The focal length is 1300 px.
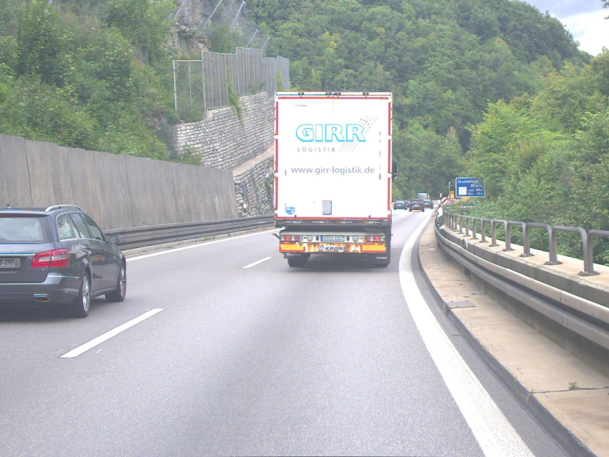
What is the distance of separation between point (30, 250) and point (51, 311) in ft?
2.87

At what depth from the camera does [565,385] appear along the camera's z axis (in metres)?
10.1

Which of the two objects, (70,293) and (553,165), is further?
(553,165)

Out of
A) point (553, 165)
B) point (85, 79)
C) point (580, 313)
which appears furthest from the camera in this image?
point (553, 165)

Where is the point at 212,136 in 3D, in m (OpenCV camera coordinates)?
(-4.61, -4.59, 65.51)

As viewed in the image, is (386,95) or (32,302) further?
(386,95)

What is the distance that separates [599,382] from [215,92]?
5810cm

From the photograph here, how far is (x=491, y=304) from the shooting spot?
1798 cm

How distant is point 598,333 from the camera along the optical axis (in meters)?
10.1

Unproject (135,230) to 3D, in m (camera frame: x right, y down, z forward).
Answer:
(-4.99, 0.05, 38.65)

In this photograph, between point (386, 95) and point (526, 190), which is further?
point (526, 190)

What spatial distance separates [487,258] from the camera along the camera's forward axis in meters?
21.1

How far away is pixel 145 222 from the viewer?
42327 mm

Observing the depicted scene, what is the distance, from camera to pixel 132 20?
66613mm

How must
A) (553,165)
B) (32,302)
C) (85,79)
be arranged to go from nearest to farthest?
(32,302) < (85,79) < (553,165)

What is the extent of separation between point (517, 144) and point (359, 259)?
47.4m

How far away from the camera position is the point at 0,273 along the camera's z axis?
15330 mm

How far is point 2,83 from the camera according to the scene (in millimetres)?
42373

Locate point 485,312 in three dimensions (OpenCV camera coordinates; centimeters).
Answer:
(234, 108, 1677)

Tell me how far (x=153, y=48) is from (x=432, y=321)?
5164 cm

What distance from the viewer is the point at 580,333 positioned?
429 inches

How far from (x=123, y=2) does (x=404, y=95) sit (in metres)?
40.3

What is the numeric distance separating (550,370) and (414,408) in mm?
1683
